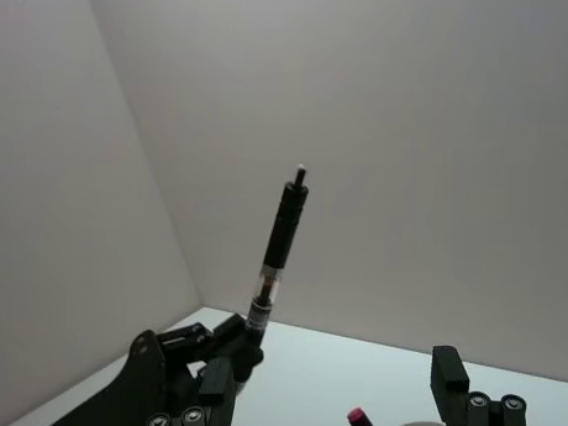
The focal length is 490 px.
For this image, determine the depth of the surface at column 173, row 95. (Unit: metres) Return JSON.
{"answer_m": 0.879}
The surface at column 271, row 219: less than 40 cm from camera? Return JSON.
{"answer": false}
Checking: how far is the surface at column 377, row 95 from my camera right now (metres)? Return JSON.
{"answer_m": 0.633}
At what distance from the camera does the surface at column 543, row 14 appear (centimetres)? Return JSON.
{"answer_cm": 47.8}
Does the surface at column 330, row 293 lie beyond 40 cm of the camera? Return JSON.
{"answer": true}
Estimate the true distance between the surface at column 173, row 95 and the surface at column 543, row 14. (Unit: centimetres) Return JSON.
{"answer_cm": 61.0}
